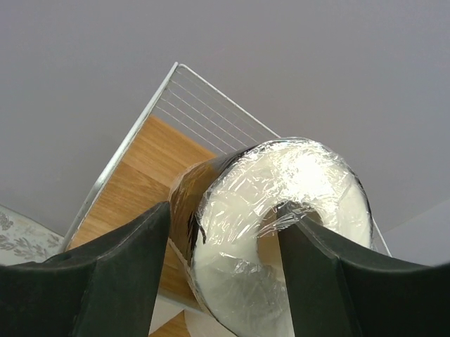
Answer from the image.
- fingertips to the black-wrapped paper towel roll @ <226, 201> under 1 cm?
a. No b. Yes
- a
